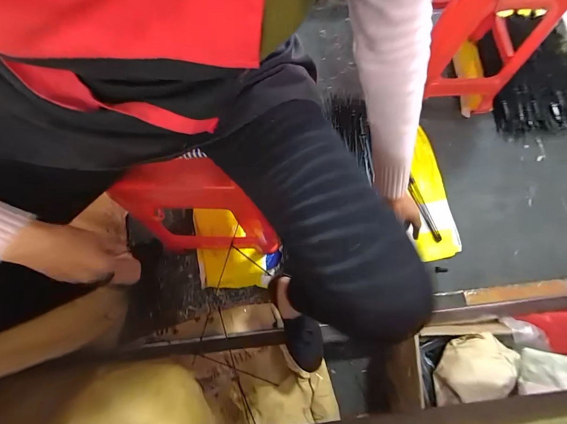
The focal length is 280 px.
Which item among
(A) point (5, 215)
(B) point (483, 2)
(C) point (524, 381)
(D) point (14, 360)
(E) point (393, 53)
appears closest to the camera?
(A) point (5, 215)

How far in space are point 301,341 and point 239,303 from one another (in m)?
0.30

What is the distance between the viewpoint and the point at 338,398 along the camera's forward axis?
0.79m

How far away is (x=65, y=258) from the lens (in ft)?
1.12

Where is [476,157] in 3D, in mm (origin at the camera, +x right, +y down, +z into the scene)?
(718, -205, 1029)

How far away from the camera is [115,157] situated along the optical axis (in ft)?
1.22

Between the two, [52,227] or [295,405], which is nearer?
[52,227]

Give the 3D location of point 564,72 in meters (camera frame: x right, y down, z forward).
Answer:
(1.025, -0.510, 1.008)

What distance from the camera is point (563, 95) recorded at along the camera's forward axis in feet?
3.24

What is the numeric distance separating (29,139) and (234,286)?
0.64 meters

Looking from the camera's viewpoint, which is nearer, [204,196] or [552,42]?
[204,196]

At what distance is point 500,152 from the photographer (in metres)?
1.01

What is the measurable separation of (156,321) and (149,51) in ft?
2.75

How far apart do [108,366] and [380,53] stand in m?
0.88

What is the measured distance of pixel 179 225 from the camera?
93.4 cm

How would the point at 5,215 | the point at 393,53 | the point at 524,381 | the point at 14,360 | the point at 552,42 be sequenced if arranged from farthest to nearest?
the point at 552,42, the point at 14,360, the point at 524,381, the point at 393,53, the point at 5,215

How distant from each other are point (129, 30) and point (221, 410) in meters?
0.91

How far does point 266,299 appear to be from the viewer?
0.88 m

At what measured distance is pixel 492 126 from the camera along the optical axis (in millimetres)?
1025

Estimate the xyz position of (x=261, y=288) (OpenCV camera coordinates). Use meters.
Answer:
(-0.073, 0.251, 0.901)

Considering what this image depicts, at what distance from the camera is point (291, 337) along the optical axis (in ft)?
2.15

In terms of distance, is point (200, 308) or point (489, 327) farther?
point (200, 308)

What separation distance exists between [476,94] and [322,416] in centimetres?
118.9
